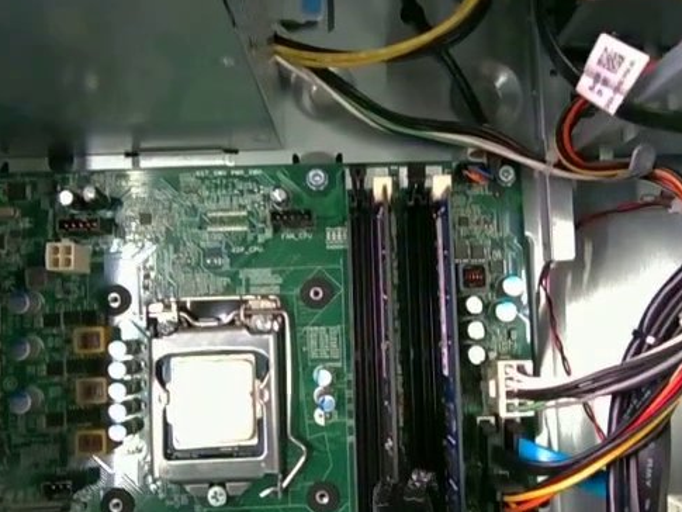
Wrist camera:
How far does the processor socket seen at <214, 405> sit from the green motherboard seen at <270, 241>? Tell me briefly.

Roughly 6.4 cm in a straight line.

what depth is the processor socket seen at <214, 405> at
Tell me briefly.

19.9 cm from the camera.

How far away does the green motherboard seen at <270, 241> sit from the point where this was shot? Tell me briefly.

21.2 cm from the camera.

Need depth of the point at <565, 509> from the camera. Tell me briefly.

About 20.2 cm from the camera.

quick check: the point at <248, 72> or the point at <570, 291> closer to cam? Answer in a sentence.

The point at <248, 72> is nearer.

